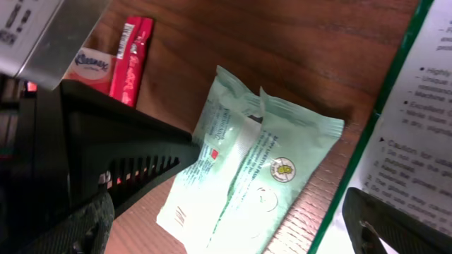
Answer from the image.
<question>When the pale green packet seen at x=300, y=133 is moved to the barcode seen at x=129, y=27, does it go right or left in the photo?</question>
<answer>Left.</answer>
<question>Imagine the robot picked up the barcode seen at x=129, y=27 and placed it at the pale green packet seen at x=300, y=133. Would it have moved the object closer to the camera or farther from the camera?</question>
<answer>Closer.</answer>
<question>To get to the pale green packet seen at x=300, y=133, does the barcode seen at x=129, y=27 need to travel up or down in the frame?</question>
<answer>Down.</answer>
